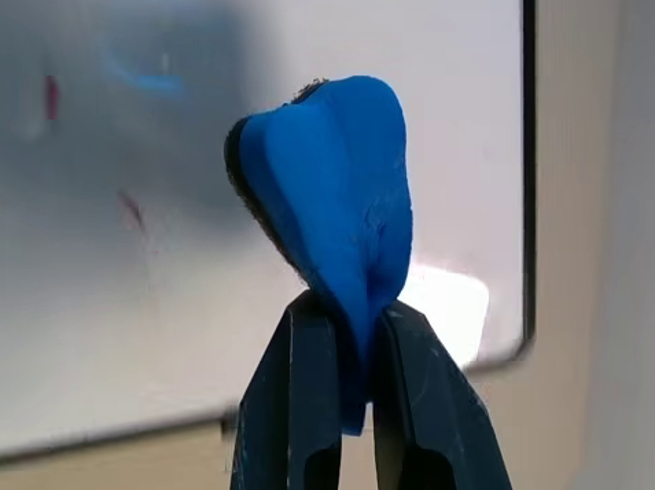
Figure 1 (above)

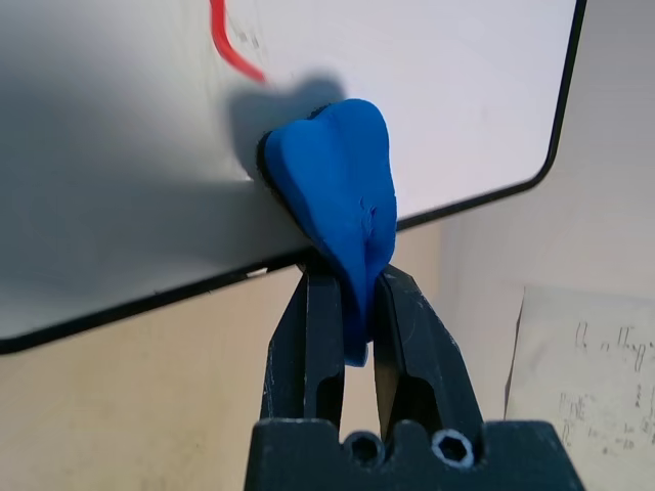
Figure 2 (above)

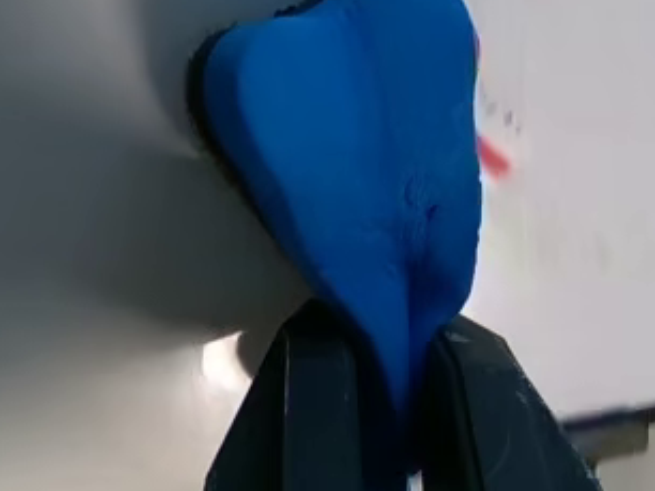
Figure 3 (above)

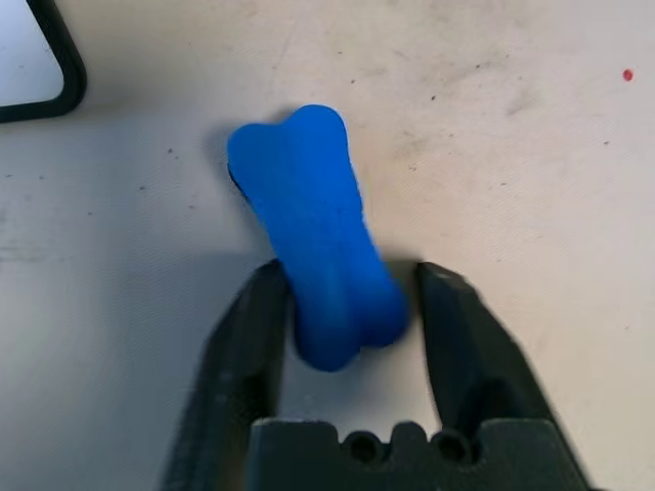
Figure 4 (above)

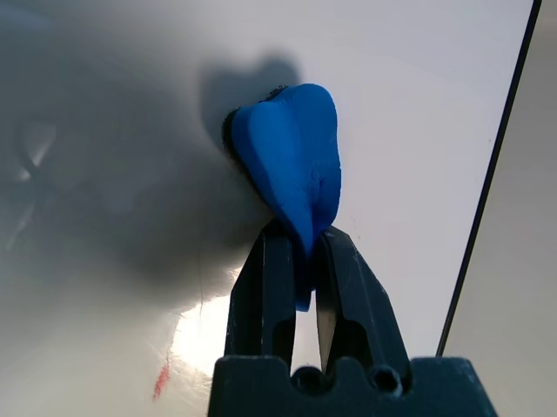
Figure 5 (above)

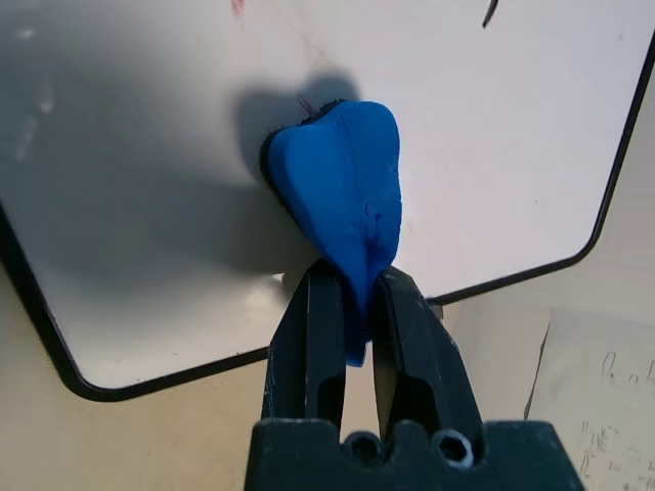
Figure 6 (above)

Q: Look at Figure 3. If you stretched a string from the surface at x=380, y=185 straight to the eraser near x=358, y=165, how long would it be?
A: 0.4 cm
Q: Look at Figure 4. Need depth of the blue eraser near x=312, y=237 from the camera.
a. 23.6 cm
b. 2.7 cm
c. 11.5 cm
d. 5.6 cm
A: c
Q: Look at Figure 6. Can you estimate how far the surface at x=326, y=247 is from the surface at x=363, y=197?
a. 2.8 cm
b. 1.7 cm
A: b
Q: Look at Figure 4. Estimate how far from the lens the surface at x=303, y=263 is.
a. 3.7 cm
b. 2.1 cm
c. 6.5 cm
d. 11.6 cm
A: d
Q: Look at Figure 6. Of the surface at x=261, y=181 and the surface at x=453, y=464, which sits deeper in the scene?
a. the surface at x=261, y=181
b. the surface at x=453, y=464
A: a
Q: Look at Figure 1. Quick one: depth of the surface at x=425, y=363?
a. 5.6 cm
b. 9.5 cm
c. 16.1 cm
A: b
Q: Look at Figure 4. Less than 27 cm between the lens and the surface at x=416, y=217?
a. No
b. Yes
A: b
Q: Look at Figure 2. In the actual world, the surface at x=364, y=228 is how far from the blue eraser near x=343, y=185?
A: 1.3 cm
